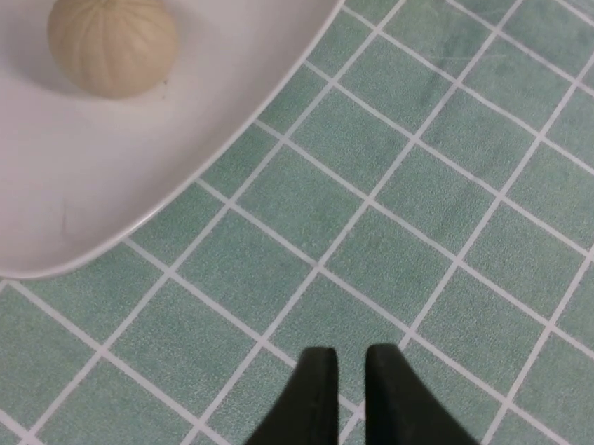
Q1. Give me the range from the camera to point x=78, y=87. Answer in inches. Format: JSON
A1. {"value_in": 11.5}

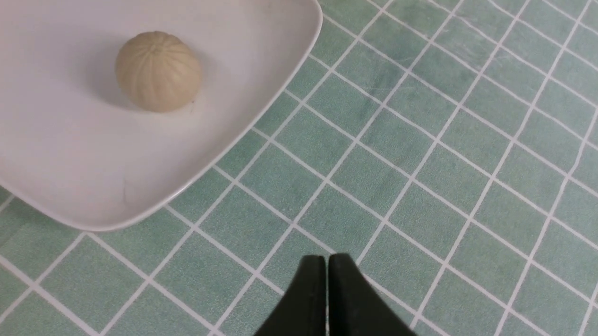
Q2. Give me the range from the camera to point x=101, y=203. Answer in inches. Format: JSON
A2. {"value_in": 10.4}

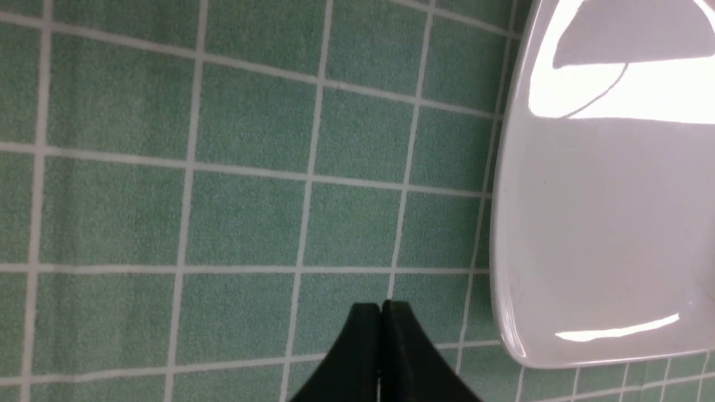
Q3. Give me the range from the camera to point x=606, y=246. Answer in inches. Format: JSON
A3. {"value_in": 11.3}

